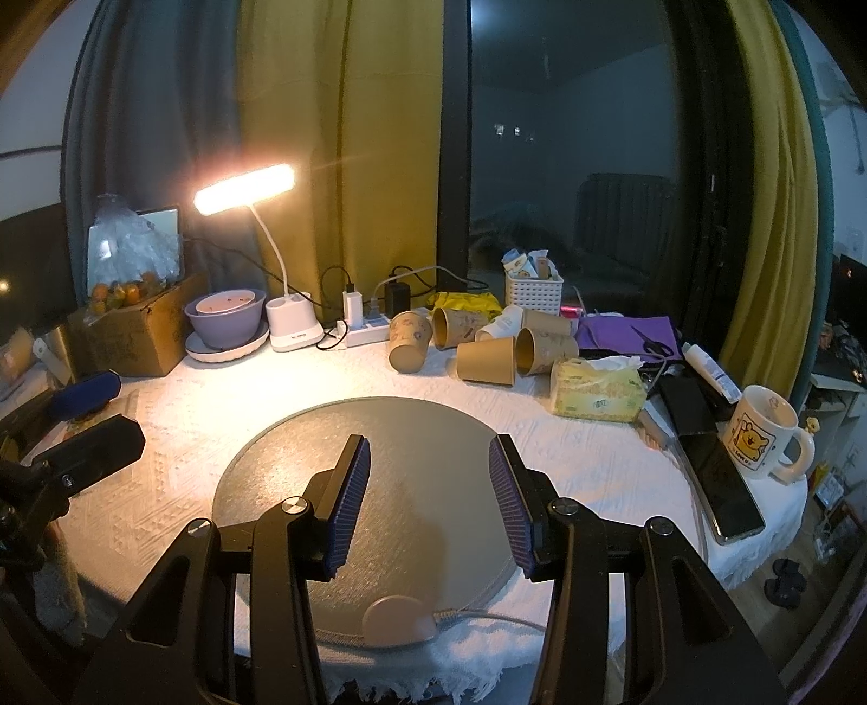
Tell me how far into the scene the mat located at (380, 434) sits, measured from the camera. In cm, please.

37.3 centimetres.

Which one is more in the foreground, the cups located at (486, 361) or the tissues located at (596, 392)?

The tissues.

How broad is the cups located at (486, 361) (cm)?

8.4 centimetres.

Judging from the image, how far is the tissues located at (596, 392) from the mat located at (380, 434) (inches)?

10.4 inches.

